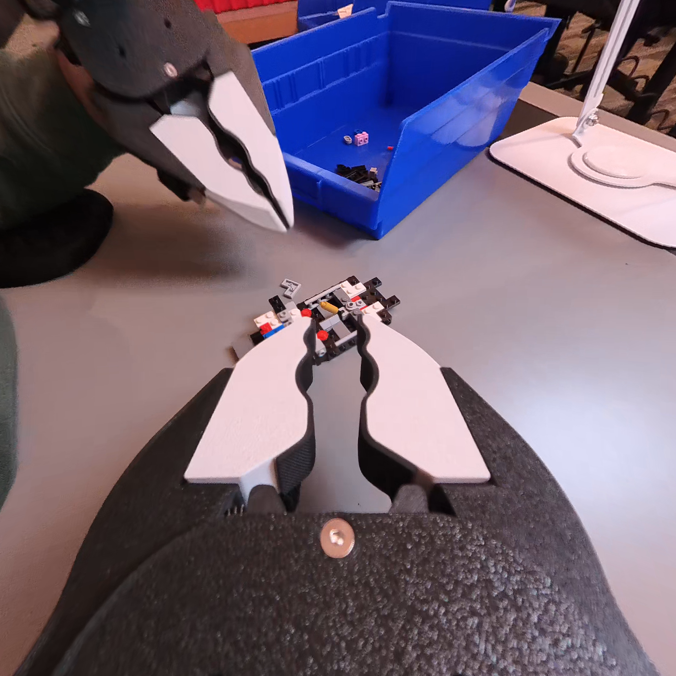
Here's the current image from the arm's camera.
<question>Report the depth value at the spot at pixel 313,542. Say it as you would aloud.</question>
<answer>Forty-nine millimetres</answer>
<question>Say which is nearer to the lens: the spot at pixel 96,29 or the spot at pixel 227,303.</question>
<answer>The spot at pixel 96,29</answer>
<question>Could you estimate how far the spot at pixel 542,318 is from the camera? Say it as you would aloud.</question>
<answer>Two hundred twenty millimetres</answer>
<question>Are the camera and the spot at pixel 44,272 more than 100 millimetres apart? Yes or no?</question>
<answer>Yes</answer>
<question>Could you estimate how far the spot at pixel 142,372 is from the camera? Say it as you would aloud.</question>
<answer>Two hundred twelve millimetres</answer>
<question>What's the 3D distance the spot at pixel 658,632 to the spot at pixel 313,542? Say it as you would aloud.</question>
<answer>One hundred ninety-three millimetres</answer>
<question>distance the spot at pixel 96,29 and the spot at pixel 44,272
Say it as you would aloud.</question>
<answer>Two hundred nine millimetres</answer>
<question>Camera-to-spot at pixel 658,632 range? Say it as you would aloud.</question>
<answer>One hundred twenty-eight millimetres</answer>
